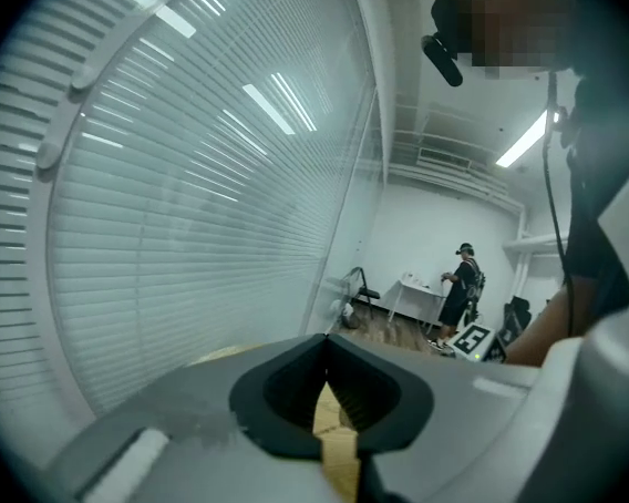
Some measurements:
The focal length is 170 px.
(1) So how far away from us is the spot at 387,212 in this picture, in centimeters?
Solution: 308.4 centimeters
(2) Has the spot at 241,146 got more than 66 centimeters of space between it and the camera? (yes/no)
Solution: no
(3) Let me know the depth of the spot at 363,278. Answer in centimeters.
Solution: 300.0 centimeters
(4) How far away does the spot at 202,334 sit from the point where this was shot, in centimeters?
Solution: 38.4 centimeters
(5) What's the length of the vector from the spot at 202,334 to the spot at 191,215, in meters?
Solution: 0.316 meters
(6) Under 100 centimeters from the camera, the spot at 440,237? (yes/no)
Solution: no
